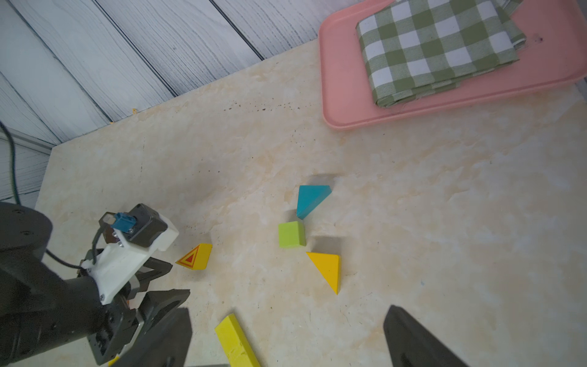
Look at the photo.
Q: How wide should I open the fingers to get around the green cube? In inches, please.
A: 1.3
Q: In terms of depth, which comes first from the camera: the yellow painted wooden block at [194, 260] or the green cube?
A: green cube
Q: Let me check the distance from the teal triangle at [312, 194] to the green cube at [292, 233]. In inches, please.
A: 2.2
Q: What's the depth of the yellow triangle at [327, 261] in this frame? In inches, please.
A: 9.7
